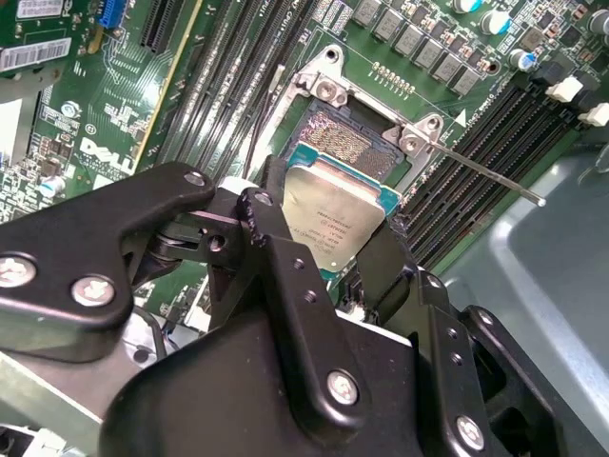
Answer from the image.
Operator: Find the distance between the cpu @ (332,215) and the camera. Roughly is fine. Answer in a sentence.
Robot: The distance from the camera to the cpu @ (332,215) comes out to 15 cm.
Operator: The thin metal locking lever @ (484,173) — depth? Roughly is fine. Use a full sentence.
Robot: The z-distance from the camera to the thin metal locking lever @ (484,173) is 13 cm.
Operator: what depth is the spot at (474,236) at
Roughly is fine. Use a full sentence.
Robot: The spot at (474,236) lies at roughly 20 cm from the camera.
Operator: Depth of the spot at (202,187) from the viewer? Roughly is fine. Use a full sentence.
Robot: Measured from the camera, the spot at (202,187) is 10 cm away.
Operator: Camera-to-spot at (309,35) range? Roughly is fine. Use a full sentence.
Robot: The spot at (309,35) appears at a camera distance of 16 cm.
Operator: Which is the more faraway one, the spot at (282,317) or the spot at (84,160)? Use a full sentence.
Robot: Checking the spot at (282,317) against the spot at (84,160), the farther from the camera turns out to be the spot at (84,160).
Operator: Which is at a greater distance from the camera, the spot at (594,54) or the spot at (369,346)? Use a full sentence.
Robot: Of the spot at (594,54) and the spot at (369,346), the more remote from the camera is the spot at (594,54).
